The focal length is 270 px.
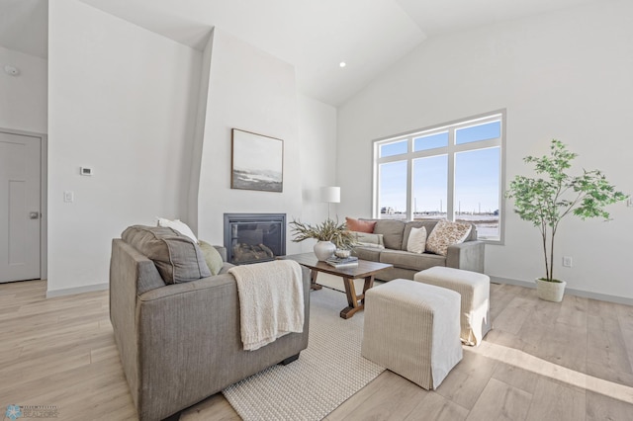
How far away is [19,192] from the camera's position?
11.3ft

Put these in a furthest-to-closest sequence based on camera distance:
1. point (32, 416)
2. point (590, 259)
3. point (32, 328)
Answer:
point (590, 259) → point (32, 328) → point (32, 416)

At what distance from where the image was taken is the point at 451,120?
4113 mm

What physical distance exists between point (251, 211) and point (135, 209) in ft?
4.77

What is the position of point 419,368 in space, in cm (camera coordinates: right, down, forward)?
(57, 87, 147)

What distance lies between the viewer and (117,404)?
130cm

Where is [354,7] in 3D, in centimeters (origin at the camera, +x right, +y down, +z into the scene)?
(52, -279, 364)

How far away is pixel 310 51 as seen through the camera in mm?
4234

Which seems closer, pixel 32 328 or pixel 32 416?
pixel 32 416

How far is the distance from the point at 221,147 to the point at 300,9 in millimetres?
2100

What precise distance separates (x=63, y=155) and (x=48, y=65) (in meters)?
0.91

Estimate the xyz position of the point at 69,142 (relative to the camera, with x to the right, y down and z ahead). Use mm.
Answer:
(-2703, -742, 2908)

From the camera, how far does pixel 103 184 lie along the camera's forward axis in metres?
3.13

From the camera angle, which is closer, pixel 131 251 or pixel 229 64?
pixel 131 251

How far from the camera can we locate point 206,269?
138 centimetres

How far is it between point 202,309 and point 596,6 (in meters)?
4.92

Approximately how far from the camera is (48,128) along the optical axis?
2783 mm

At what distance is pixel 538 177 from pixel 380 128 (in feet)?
8.56

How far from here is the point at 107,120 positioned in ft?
10.3

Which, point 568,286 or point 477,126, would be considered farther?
point 477,126

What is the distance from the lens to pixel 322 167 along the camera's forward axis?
220 inches

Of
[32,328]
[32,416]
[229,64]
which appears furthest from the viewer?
[229,64]

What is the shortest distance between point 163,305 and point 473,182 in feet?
14.1
